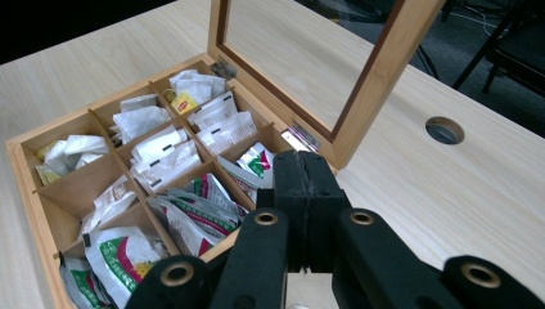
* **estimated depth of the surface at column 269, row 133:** 28.5 centimeters
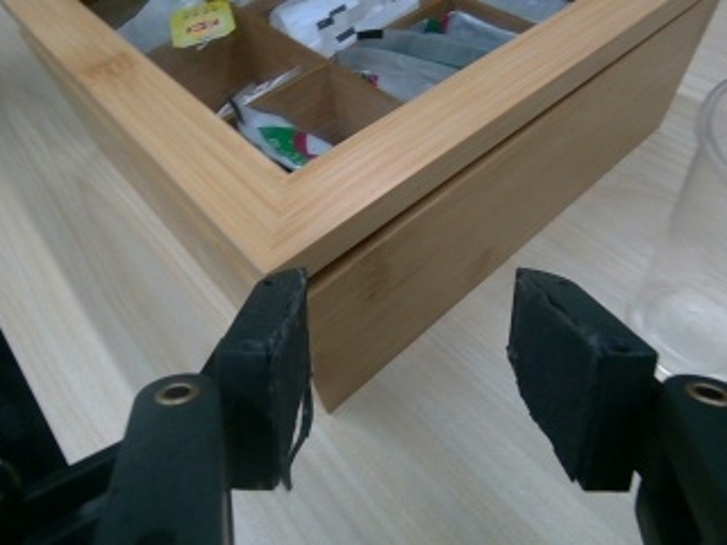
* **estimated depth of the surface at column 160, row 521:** 4.7 centimeters
